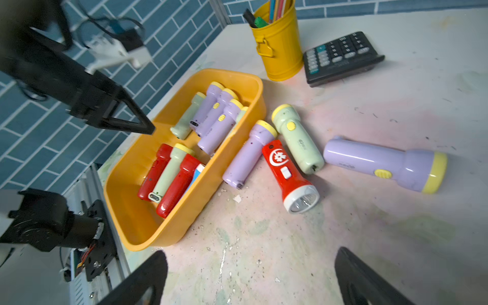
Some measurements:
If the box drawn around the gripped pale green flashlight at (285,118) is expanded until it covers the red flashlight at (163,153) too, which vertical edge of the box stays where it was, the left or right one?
Right

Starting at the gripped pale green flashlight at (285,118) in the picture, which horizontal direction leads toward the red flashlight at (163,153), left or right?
Left

